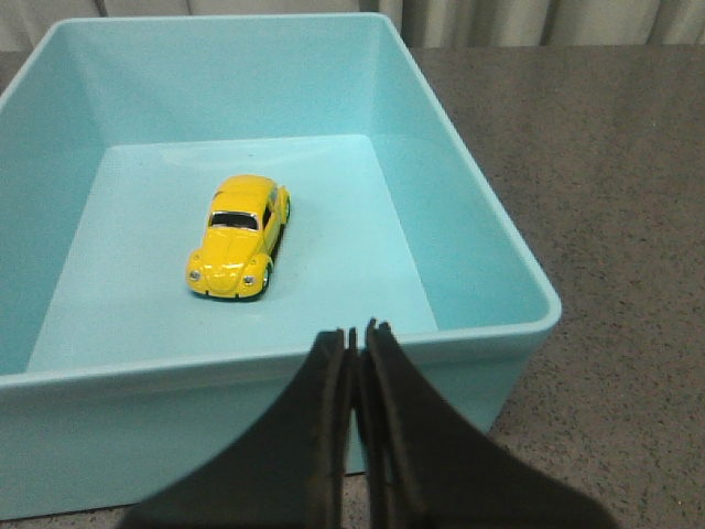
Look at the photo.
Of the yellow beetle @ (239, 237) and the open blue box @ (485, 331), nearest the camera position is the open blue box.
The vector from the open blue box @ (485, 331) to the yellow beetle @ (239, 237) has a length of 18 cm.
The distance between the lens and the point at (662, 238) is 38 cm.
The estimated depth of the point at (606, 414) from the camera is 27 cm.
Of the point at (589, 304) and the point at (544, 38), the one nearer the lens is the point at (589, 304).
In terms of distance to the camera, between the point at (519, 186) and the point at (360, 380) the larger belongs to the point at (519, 186).
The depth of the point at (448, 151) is 28 cm.
